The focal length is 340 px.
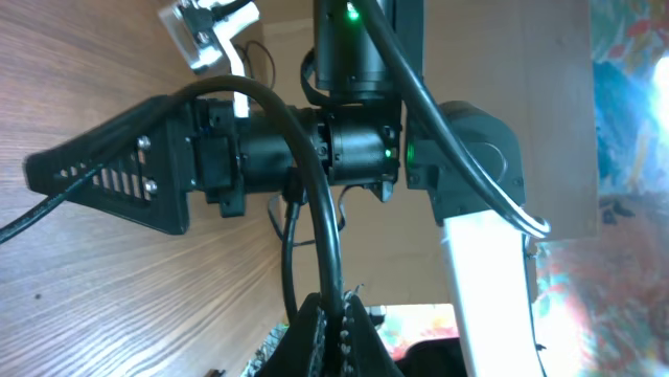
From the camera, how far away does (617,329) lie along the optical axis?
85.42 inches

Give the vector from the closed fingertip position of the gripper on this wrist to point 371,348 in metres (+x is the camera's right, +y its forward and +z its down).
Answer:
(0.008, -0.032, -0.004)

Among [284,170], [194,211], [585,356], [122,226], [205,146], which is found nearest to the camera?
[205,146]

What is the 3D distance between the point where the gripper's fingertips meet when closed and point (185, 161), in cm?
10.8

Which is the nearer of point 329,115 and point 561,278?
point 329,115

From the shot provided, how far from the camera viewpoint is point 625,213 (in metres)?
2.106

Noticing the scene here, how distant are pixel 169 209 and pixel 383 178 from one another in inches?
5.30

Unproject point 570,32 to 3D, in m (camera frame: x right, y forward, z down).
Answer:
(0.522, 0.745, -0.348)

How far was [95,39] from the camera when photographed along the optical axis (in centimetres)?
39.5

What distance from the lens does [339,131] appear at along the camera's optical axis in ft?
0.706

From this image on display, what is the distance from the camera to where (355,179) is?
0.231 m

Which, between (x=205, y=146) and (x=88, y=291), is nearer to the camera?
(x=205, y=146)

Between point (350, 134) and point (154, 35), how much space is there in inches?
17.01

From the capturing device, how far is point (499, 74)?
78.2cm

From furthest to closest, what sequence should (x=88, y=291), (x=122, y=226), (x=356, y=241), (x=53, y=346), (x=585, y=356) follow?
(x=585, y=356), (x=356, y=241), (x=122, y=226), (x=88, y=291), (x=53, y=346)

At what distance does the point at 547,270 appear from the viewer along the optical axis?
223.5cm

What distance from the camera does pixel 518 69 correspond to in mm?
772

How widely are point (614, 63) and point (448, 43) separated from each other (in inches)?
74.82

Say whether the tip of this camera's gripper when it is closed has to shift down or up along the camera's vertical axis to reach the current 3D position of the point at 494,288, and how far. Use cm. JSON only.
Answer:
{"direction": "down", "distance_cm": 3.7}

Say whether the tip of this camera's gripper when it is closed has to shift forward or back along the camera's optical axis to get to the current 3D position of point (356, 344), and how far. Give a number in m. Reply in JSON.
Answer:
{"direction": "back", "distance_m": 0.031}

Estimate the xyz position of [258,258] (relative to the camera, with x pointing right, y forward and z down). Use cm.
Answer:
(-17.6, 78.1, 15.7)

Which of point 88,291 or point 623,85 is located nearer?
point 88,291

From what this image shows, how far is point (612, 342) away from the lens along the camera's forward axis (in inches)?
85.87

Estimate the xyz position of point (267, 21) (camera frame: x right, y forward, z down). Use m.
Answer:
(-0.177, 0.875, -0.436)

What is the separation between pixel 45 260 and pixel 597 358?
115.94 inches

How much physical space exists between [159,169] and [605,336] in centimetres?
291.2

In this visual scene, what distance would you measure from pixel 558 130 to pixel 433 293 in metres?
0.491
